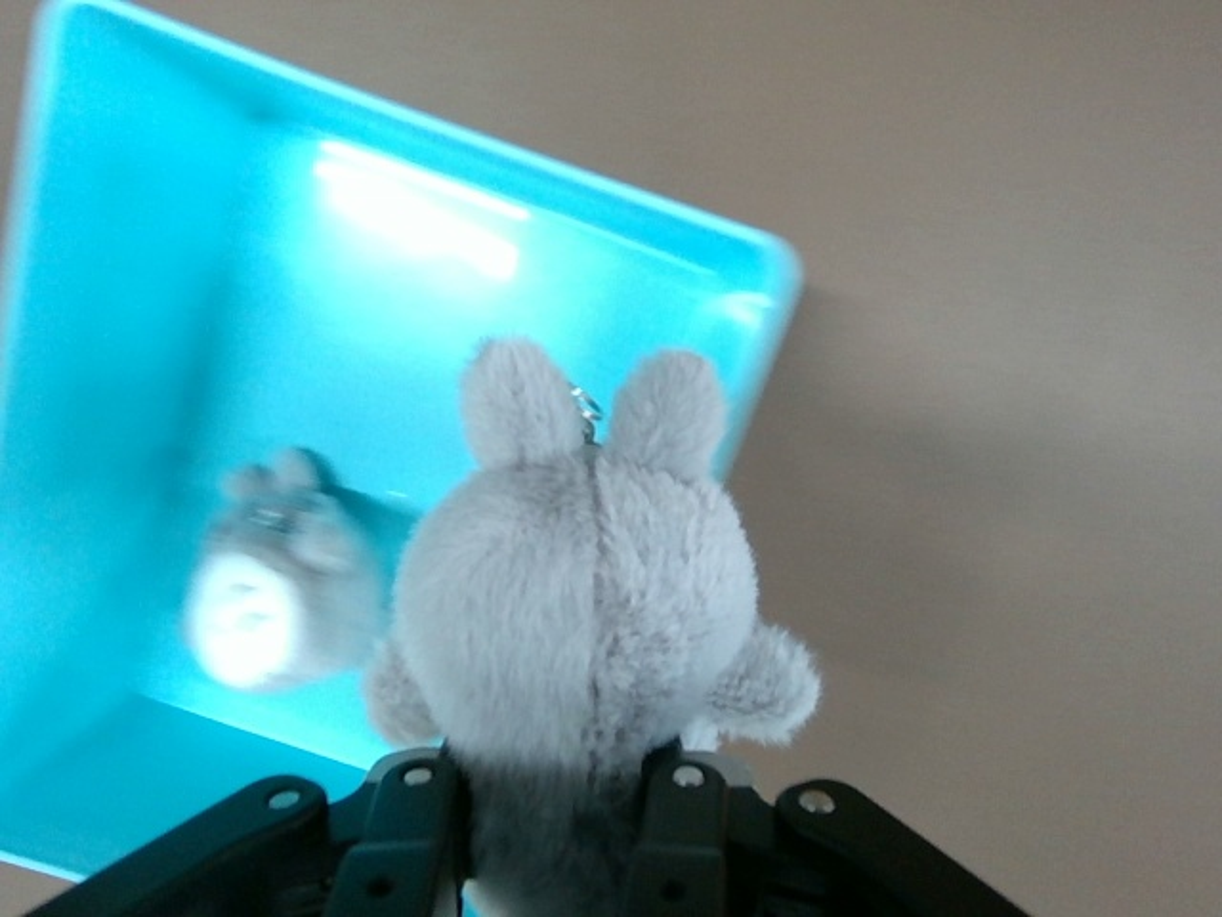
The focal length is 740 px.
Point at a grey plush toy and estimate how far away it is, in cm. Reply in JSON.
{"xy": [583, 595], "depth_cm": 11.6}
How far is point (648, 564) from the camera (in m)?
0.119
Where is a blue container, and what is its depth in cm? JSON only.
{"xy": [172, 344], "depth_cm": 32.7}
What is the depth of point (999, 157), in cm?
31.4
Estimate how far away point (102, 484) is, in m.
0.315
